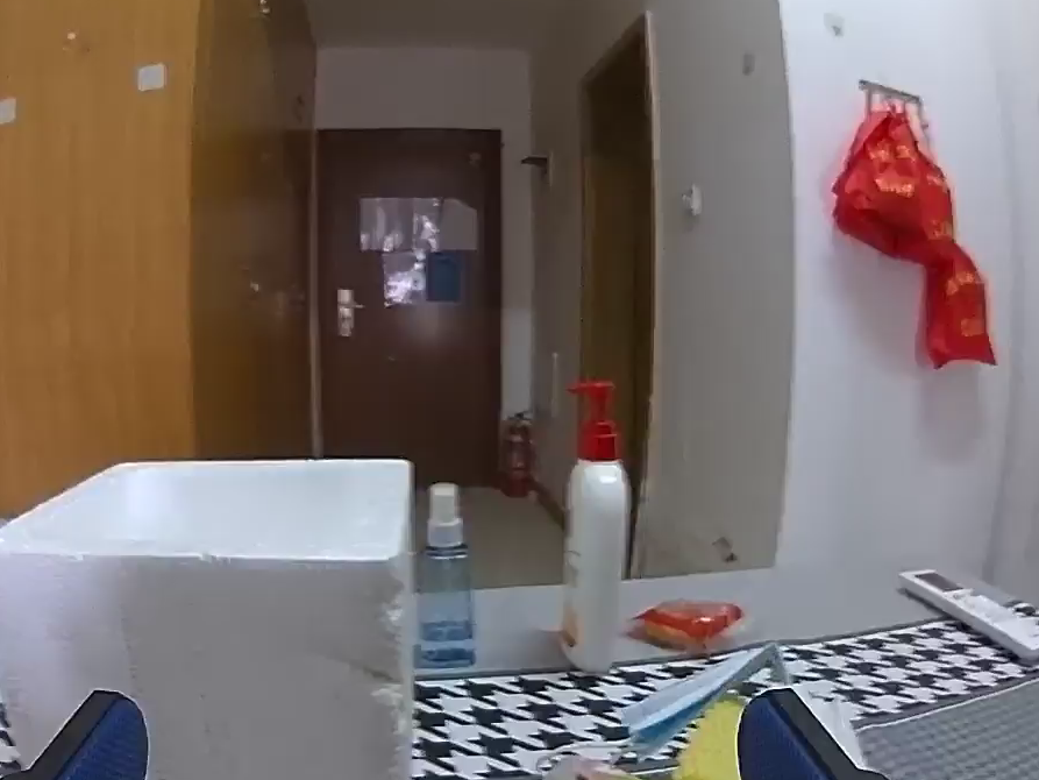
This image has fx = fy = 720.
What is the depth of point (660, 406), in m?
2.176
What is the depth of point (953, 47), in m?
1.226
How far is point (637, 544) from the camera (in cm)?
239.1
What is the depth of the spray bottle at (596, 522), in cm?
49.7
